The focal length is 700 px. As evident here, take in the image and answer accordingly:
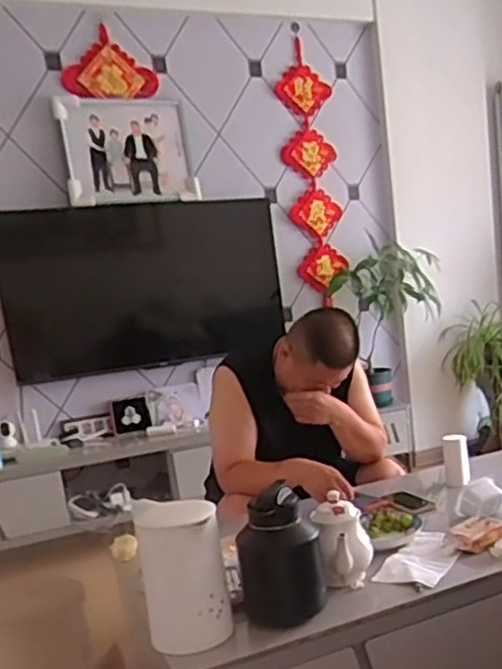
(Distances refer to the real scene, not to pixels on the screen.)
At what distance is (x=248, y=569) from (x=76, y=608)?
93.3cm

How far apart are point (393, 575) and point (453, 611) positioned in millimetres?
140

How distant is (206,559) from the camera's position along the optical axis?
1136 millimetres

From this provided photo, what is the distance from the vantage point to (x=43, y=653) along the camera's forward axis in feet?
5.739

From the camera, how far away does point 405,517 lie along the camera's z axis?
1537 millimetres

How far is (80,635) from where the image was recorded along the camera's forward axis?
1.839 metres

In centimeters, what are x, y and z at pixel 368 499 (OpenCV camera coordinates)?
(30.9, 43.2, 175.6)

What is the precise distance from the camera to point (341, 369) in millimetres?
1784

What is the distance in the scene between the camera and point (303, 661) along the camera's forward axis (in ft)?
3.721

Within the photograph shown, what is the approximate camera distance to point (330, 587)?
4.148 feet

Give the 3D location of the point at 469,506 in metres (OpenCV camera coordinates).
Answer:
(0.502, 0.395, 1.513)

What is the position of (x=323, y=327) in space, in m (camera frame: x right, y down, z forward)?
(0.193, -0.012, 1.795)

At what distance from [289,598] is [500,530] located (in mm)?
473

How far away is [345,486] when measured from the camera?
5.689 ft

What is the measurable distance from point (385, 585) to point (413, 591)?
6.3 cm

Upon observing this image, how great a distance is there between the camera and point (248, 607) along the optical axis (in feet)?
3.903

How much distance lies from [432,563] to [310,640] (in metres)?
0.316
